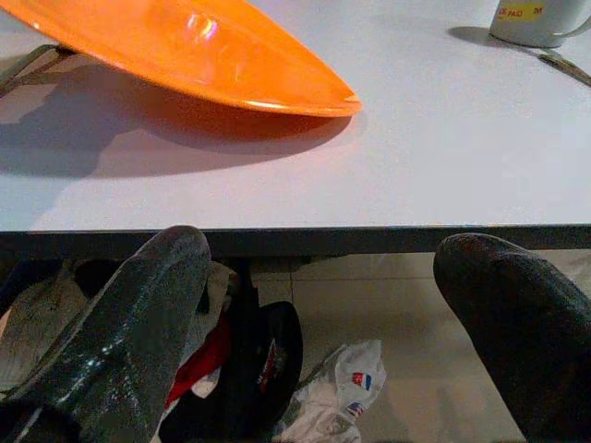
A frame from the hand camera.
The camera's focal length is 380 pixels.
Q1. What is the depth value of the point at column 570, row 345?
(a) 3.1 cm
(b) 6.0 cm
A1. b

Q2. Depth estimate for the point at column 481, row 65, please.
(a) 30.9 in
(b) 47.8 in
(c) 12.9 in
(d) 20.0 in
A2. c

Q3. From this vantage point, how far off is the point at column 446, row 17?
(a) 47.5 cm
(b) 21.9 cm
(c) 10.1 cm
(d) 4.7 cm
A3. a

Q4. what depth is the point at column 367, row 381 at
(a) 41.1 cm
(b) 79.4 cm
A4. b

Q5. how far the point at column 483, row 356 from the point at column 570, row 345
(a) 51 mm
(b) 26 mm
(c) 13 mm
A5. b

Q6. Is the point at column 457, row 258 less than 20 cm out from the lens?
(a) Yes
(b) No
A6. a

